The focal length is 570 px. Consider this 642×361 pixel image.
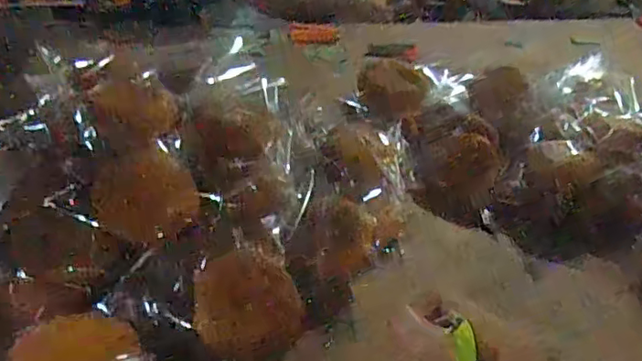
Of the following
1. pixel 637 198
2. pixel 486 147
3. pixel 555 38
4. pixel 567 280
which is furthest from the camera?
pixel 555 38

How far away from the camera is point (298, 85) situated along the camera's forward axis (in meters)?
1.021

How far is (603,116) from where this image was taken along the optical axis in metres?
0.656

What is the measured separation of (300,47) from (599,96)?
520 mm

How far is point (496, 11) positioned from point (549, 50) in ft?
3.261

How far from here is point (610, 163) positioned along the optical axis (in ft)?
2.021

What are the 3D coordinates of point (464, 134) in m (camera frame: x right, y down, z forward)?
(0.169, -0.055, 0.674)

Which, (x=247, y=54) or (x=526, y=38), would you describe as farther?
(x=526, y=38)

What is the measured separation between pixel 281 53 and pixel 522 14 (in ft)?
4.117

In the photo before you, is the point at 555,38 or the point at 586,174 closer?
the point at 586,174

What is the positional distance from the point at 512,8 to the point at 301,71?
1.282 metres

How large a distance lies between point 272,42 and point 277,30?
0.077 feet

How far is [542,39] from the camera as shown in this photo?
113.8 cm

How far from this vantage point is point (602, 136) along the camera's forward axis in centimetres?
63.6

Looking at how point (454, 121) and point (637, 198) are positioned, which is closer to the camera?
point (637, 198)

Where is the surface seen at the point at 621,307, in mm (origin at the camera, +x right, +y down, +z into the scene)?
(266, 112, 503)

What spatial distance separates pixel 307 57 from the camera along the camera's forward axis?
1021 mm

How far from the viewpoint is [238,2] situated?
1.174m

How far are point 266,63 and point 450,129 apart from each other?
1.451ft

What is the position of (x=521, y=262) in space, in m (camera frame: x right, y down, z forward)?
(0.194, 0.079, 0.551)

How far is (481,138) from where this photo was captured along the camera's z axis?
0.662 metres

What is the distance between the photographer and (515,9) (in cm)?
199.2

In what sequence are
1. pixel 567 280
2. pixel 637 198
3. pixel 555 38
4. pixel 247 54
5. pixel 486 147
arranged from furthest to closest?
pixel 555 38
pixel 247 54
pixel 486 147
pixel 637 198
pixel 567 280
